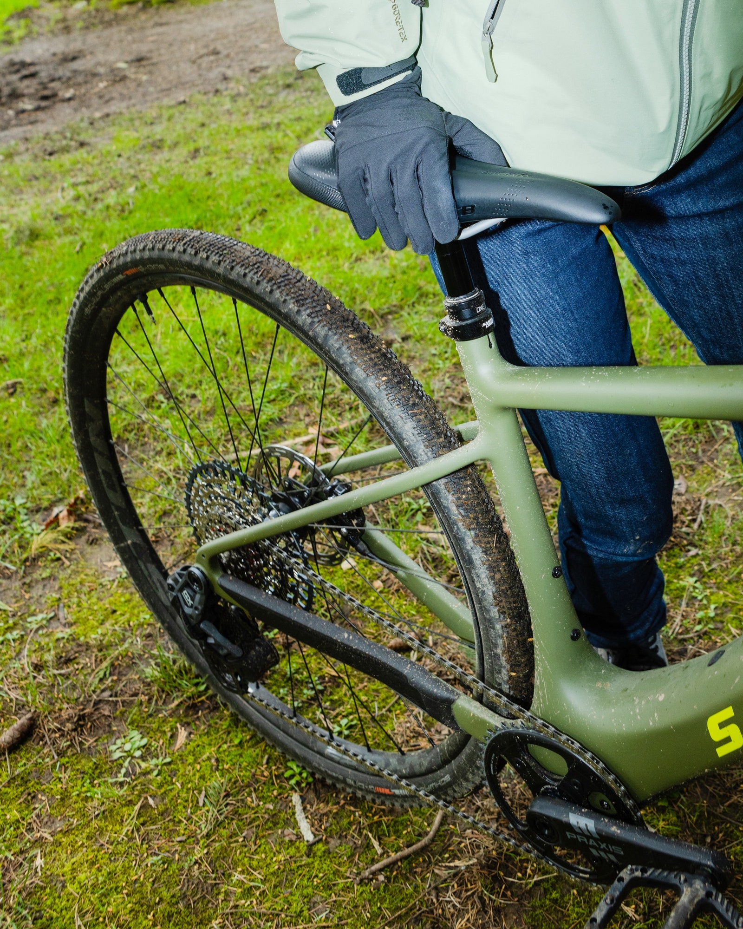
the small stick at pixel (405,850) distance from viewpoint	137.1 cm
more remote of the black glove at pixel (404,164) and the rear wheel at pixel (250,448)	the rear wheel
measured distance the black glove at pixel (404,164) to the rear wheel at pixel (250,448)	47.8 cm
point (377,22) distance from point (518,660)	60.7 cm
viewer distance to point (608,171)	107.2 cm
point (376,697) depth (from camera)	155.8 cm
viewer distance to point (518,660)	119.1 cm
